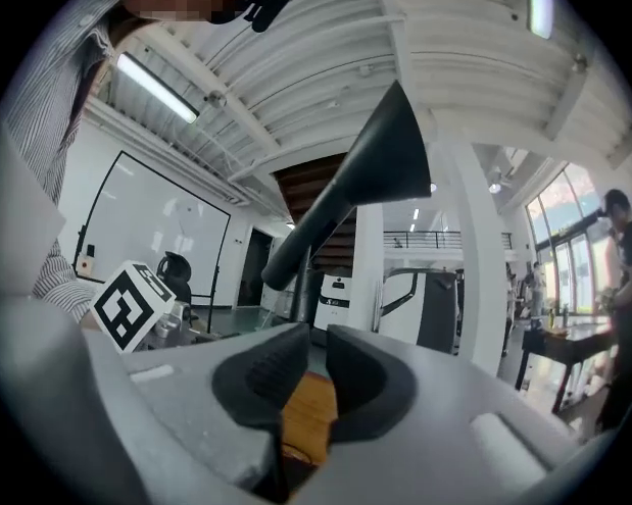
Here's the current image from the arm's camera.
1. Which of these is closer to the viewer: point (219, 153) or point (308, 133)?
point (308, 133)
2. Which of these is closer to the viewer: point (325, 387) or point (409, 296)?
point (325, 387)
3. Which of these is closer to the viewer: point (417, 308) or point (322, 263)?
point (417, 308)
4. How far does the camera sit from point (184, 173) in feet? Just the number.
6.5
